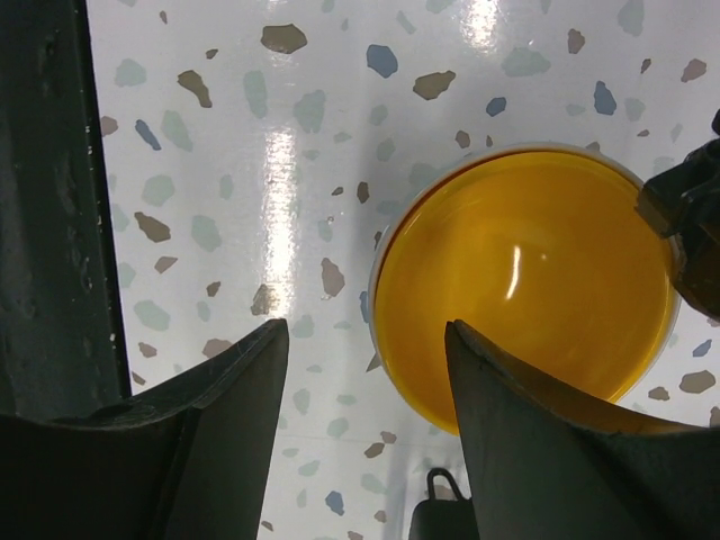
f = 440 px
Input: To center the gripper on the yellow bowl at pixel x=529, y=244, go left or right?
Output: Right
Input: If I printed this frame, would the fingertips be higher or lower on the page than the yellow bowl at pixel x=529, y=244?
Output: Lower
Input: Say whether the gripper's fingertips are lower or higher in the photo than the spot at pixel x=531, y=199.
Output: Lower
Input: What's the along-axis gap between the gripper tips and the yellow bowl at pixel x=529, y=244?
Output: About 47 millimeters
